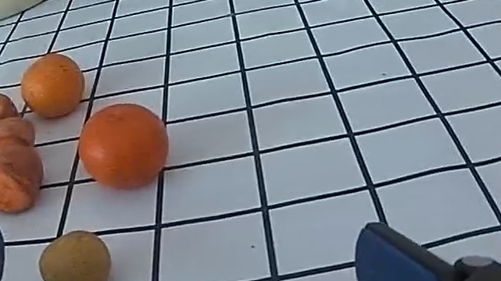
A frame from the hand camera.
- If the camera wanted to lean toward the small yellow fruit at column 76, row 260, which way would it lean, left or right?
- left
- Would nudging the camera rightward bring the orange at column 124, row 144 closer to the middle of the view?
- no
